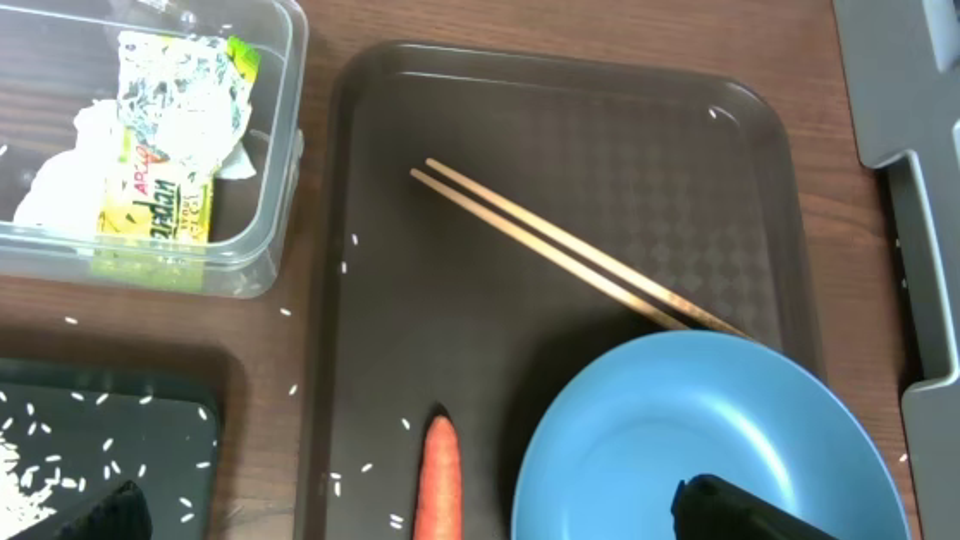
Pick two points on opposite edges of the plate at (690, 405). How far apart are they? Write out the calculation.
Physical span ≈ 18.4 cm
Edge pixels: (516, 495), (869, 442)
Span in pixels = √((869 − 516)² + (495 − 442)²) = 357 px
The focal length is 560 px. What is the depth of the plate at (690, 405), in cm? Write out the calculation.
Depth = focal length × physical span ÷ span in pixels = 560 × 18.4 ÷ 357 = 28.9 cm
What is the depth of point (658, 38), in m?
0.396
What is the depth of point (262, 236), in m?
0.226
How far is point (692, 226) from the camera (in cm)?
35.6
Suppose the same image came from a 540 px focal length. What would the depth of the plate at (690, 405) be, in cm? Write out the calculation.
Depth = focal length × physical span ÷ span in pixels = 540 × 18.4 ÷ 357 = 27.8 cm
